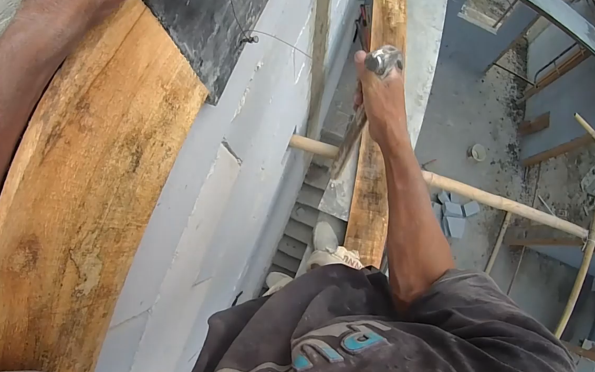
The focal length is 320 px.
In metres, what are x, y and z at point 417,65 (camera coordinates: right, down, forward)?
(0.593, -0.565, 1.402)

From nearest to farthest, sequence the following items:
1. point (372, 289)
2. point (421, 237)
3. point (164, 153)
point (164, 153), point (421, 237), point (372, 289)

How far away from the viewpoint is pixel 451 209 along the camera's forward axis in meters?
3.004

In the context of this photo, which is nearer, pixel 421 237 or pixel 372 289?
pixel 421 237

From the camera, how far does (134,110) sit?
209mm

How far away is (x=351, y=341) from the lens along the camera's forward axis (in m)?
0.248

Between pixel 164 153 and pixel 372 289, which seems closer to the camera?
pixel 164 153

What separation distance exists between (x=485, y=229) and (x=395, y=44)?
2.636 m

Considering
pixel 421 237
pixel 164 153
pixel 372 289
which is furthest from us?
pixel 372 289

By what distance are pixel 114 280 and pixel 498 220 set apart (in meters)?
3.729

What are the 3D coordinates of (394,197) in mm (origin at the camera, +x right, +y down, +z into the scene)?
(130, 16, 418)

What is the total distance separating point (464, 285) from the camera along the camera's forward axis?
33.0 centimetres

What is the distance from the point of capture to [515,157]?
10.531ft

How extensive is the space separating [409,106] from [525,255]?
3561 millimetres

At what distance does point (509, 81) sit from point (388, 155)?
408.8cm

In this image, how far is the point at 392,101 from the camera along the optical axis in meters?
0.408

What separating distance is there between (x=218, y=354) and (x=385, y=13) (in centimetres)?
155.8

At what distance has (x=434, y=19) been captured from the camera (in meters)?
1.436

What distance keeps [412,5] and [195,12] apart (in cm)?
169.4

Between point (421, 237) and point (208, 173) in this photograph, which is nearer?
point (421, 237)

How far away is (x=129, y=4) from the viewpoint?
15.6 cm

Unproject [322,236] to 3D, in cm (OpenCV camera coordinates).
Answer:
(10.6, 20.9, 131.8)

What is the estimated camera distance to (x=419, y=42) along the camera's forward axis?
141.3 cm
